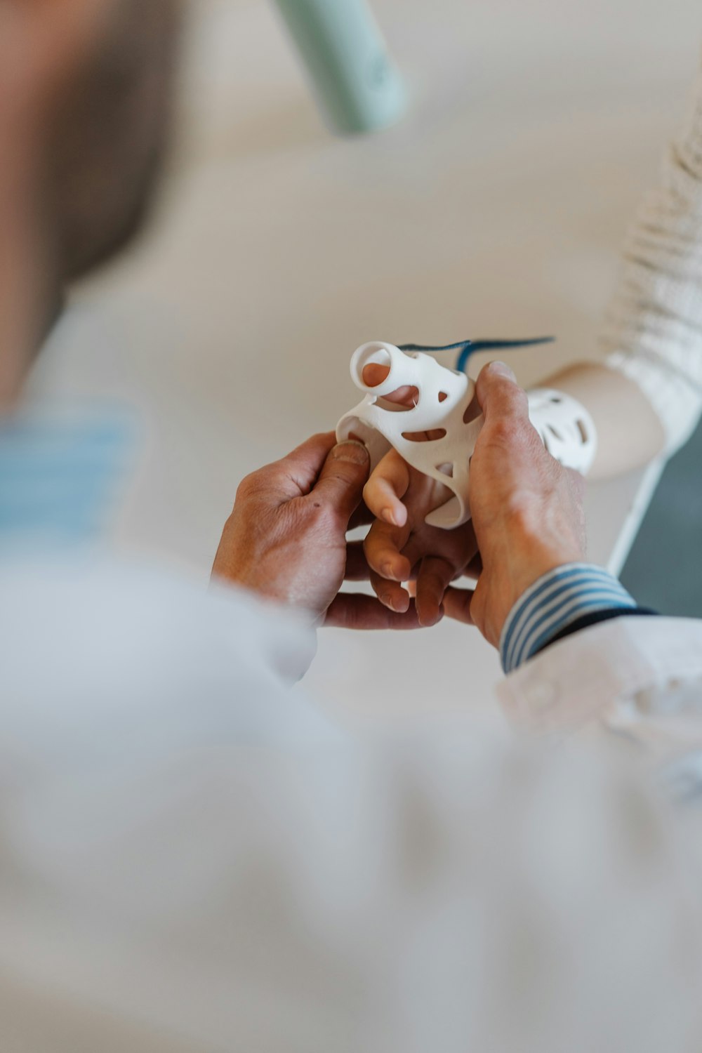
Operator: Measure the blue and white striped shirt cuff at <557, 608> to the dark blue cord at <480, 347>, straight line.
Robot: 14.6 in
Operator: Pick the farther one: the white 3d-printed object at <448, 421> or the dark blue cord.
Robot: the dark blue cord
